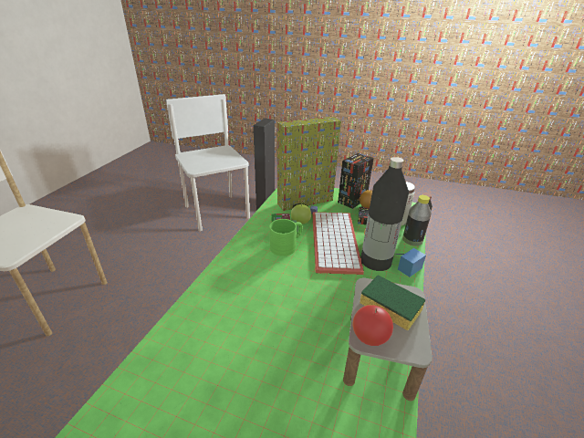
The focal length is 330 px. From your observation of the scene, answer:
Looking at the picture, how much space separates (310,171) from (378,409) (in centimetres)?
74.5

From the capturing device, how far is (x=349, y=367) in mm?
615

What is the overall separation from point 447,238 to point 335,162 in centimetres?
166.1

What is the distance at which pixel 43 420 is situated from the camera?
133.2cm

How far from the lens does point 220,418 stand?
1.926ft

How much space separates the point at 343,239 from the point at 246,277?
0.319 meters

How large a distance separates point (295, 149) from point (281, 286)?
45.3cm

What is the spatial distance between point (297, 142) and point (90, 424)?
855 millimetres

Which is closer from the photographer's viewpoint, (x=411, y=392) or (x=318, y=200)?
(x=411, y=392)

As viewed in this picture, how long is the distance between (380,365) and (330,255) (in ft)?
1.108

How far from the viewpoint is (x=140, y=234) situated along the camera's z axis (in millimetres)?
2399

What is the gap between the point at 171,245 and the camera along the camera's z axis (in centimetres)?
230.0

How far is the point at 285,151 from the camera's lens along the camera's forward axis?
1.064 metres

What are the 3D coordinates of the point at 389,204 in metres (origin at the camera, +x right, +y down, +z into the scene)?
(0.236, -0.034, 0.812)

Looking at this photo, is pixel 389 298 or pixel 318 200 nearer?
pixel 389 298

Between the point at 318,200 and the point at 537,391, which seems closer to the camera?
the point at 318,200

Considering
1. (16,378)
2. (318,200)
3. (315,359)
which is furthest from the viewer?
(16,378)

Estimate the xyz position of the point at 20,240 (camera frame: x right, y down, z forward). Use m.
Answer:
(-1.267, 0.100, 1.560)

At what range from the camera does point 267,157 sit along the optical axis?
8.175ft

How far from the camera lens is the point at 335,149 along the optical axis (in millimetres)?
1138

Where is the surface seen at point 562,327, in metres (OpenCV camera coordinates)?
(1.450, 0.579, 1.792)

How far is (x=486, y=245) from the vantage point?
2402mm

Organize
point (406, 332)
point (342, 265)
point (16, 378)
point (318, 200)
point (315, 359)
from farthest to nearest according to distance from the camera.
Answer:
1. point (16, 378)
2. point (318, 200)
3. point (342, 265)
4. point (315, 359)
5. point (406, 332)
